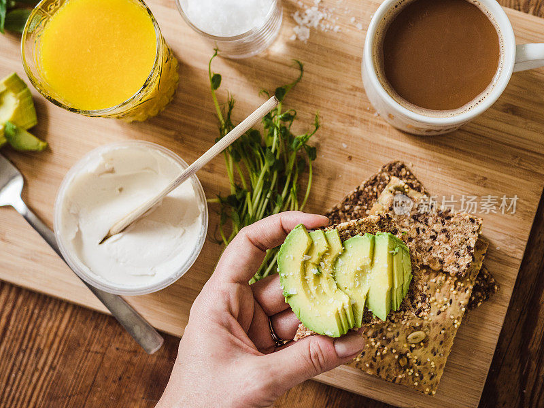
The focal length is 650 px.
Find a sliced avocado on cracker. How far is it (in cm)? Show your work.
Pixel: (343, 278)
Edges: (280, 279), (411, 275)
Size in pixels = √((411 − 280)² + (279 − 275)²) = 131 px
Actual size ≈ 7.4 cm
Distance = focal length × actual size / size in pixels = 650 × 7.4 / 131 = 36.7 cm
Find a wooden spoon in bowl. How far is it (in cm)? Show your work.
Pixel: (194, 167)
Edges: (100, 242), (277, 99)
Size in pixels = √((277 − 100)² + (242 − 99)²) = 228 px
Actual size ≈ 14.5 cm
Distance = focal length × actual size / size in pixels = 650 × 14.5 / 228 = 41.3 cm
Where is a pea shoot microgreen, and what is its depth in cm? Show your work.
Pixel: (263, 166)
Edges: (255, 280), (296, 62)
Size in pixels = √((296 − 255)² + (280 − 62)²) = 222 px
Actual size ≈ 15.4 cm
Distance = focal length × actual size / size in pixels = 650 × 15.4 / 222 = 45.1 cm
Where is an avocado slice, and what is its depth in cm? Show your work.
Pixel: (304, 285)
Edges: (288, 235), (325, 334)
Size in pixels = √((325 − 288)² + (334 − 235)²) = 106 px
Actual size ≈ 6.0 cm
Distance = focal length × actual size / size in pixels = 650 × 6.0 / 106 = 36.8 cm
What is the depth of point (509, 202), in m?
0.456
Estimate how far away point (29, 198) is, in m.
0.469
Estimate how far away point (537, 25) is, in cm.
44.6
